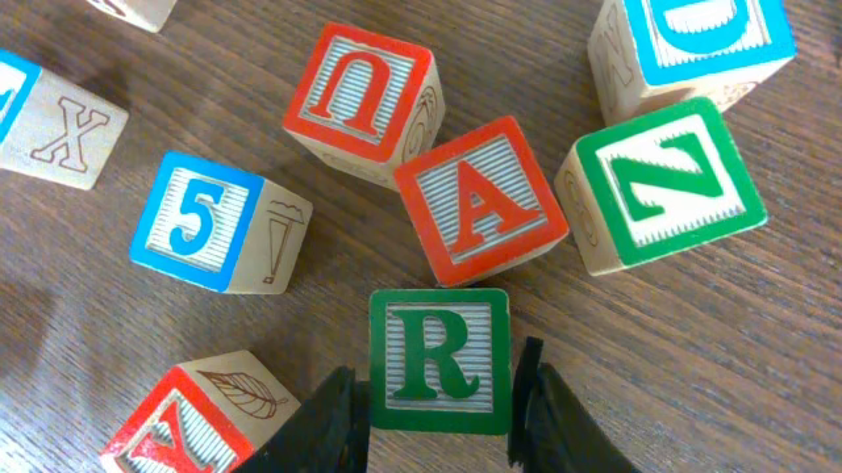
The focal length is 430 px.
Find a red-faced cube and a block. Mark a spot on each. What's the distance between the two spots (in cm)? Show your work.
Red-faced cube: at (487, 216), depth ≈ 9.2 cm
Block: at (224, 221), depth ≈ 10.3 cm
Difference in the image plane ≈ 6.2 cm
Depth difference = 10.3 − 9.2 = 1.1 cm
Straight-line distance = √(difference in the image plane² + depth difference²) = √(6.2² + 1.1²) = 6.3 cm
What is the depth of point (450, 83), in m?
0.130
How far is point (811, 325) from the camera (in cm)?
10.6
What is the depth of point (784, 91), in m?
0.114
